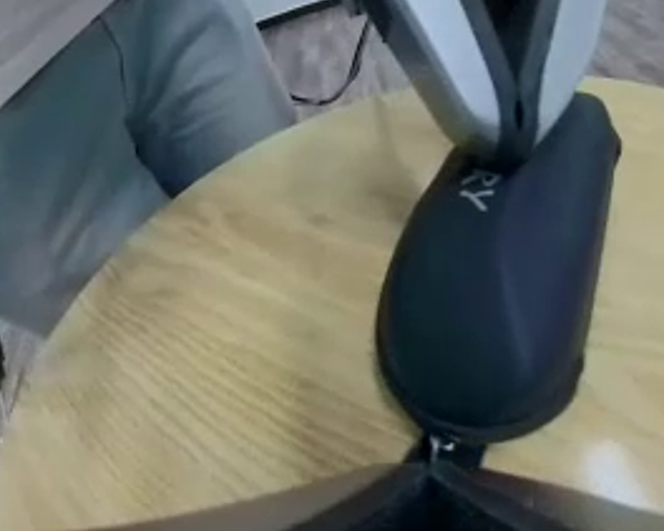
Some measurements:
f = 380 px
In this picture, how far from the camera is the spot at pixel <355, 111>? (Unit: inches)

10.5 inches.

Estimate how far from the lens the case near <491, 268> is. (Unit: inches)

4.0 inches.

How much larger is the depth of the spot at pixel <235, 305> than that of the spot at pixel <554, 471>? (Unit: inches)

3.6 inches.

The spot at pixel <619, 16> further away than the spot at pixel <403, 169>? (yes/no)

Yes.

Tell me the distance from the camera to the spot at pixel <114, 519>. (Unit: inches)

6.2 inches.

What distance is the spot at pixel <474, 192> from the camera at? (Unit: inches)

4.5 inches.

what's the real distance the case near <491, 268> to the spot at pixel <554, 471>
(Unit: inches)

3.1 inches.

Estimate the distance that separates the spot at pixel <403, 169> and the spot at pixel <114, 519>. (Unit: inches)

9.2 inches.

